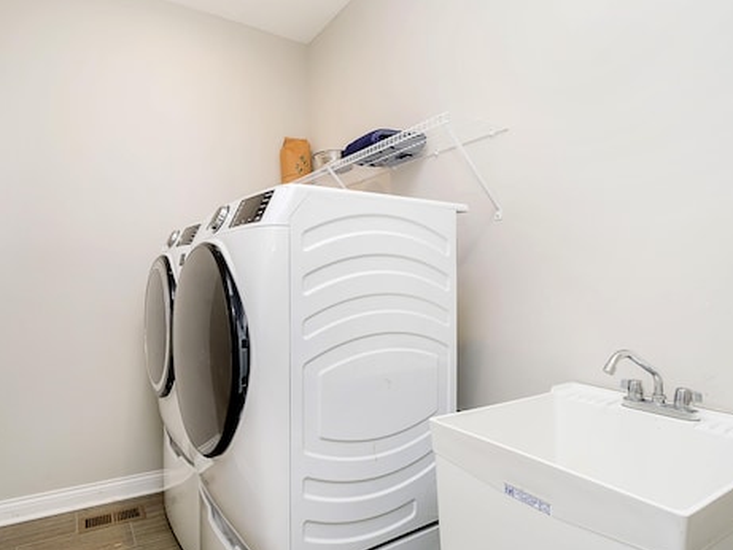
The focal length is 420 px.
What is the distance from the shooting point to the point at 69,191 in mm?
2219

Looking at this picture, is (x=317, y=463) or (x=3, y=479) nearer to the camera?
(x=317, y=463)

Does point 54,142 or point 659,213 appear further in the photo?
point 54,142

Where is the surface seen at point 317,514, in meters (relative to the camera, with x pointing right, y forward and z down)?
(-0.14, 1.14, 0.67)

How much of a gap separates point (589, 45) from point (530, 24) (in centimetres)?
28

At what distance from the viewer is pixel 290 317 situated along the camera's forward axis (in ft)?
3.63

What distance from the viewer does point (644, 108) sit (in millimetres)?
1349

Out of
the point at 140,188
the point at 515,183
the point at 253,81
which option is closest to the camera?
the point at 515,183

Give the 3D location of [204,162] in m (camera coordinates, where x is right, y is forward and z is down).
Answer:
(-1.05, 2.65, -0.71)

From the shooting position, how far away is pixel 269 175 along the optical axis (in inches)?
115

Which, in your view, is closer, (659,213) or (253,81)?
(659,213)

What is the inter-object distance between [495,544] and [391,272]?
2.48ft

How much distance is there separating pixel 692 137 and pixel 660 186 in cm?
14

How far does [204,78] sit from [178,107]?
0.27 meters

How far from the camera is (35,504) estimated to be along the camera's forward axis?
2045 millimetres

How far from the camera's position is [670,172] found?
4.23 ft

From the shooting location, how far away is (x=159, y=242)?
2488 mm

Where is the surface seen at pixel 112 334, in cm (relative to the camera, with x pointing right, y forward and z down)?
(-149, 231, 35)

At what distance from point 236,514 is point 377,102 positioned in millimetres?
2145

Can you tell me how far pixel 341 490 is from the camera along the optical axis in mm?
1194

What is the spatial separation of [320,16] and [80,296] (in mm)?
2291

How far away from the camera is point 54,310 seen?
2.16m

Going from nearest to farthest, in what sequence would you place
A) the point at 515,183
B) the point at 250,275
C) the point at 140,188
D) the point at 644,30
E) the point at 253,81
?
the point at 250,275
the point at 644,30
the point at 515,183
the point at 140,188
the point at 253,81
